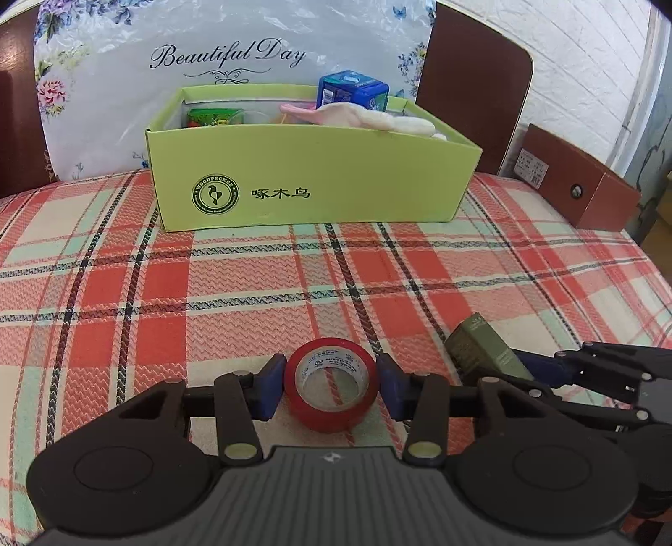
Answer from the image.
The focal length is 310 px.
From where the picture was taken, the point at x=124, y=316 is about 7 inches away.
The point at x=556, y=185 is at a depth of 16 inches.
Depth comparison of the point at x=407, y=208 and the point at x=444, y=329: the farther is the point at x=407, y=208.
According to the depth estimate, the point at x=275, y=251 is 9 inches from the camera.
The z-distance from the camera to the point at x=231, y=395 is 3 inches.
